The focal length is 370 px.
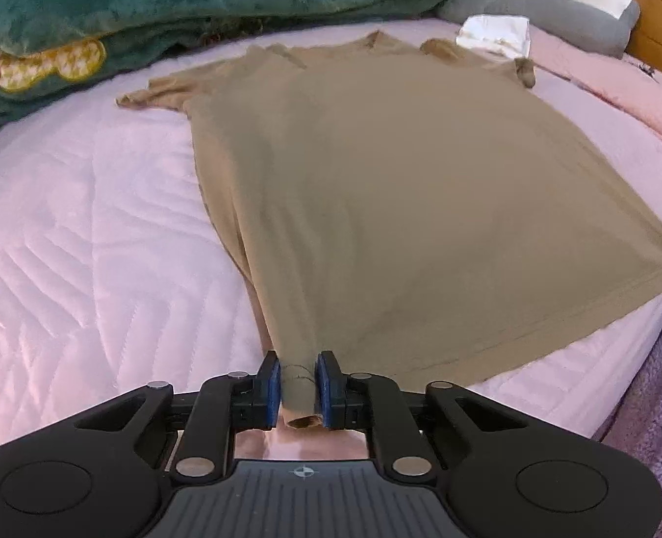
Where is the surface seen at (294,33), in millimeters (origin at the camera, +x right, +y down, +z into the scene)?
(-72, -536, 714)

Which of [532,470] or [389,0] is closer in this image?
[532,470]

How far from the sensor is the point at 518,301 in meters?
0.196

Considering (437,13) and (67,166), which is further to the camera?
(437,13)

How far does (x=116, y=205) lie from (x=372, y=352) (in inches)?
9.33

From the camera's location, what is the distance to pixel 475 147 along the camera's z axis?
1.026ft

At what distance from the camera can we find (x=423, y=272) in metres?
0.203

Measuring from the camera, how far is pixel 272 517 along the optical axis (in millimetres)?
47

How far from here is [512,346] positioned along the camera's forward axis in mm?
178

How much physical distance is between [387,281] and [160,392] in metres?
0.136

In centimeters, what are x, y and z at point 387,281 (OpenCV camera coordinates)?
(3.0, 0.7, 19.7)

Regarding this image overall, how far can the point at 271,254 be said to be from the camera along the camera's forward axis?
0.199m

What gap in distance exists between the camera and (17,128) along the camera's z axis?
435 mm

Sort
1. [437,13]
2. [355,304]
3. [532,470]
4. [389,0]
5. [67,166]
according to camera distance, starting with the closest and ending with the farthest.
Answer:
[532,470] → [355,304] → [67,166] → [389,0] → [437,13]

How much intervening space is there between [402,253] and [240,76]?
0.392m

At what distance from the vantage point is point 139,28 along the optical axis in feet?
1.640

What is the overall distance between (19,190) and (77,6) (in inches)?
14.78

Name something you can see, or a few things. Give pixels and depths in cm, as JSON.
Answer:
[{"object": "green blanket", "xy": [139, 7], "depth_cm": 45.5}]
